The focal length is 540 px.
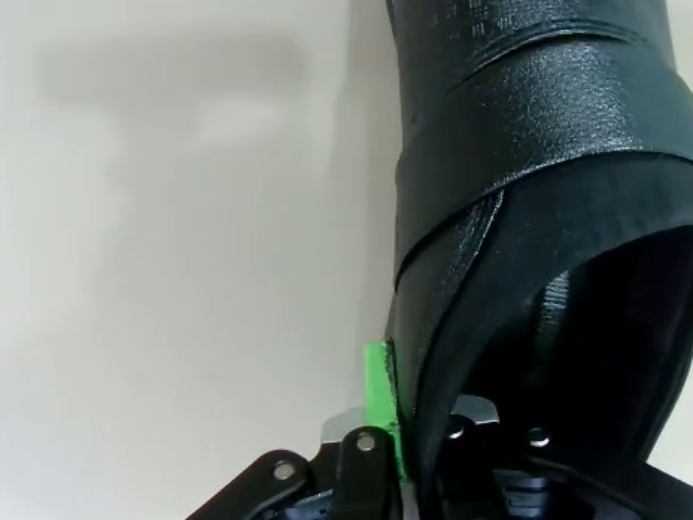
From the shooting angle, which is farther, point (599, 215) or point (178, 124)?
point (178, 124)

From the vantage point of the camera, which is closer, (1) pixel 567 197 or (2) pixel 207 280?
(1) pixel 567 197

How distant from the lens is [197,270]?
0.17 metres

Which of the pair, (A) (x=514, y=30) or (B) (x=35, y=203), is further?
(B) (x=35, y=203)

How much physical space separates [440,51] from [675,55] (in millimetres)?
143

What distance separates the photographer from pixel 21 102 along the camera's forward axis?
0.454ft

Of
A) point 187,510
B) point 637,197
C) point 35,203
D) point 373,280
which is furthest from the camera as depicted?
point 187,510

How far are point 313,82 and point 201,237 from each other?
0.196ft

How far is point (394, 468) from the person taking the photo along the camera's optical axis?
0.333 feet

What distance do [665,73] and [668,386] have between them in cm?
7.4

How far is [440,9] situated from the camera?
0.10 m

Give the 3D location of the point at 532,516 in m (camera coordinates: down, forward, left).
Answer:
(0.054, 0.101, -0.039)

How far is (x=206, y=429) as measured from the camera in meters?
0.20

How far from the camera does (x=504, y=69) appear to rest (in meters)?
0.09

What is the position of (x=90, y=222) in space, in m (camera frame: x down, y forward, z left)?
(-0.011, 0.158, 0.081)

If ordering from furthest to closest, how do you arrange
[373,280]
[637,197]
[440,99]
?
[373,280] → [440,99] → [637,197]

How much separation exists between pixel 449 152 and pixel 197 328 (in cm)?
11.7

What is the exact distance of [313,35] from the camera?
151 millimetres

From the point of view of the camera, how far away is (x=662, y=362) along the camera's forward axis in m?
0.12

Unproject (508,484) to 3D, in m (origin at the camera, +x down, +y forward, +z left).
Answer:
(0.045, 0.099, -0.033)

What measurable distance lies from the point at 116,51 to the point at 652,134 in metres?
0.14

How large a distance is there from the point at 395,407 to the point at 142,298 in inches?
3.82

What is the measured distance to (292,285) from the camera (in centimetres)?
18.0
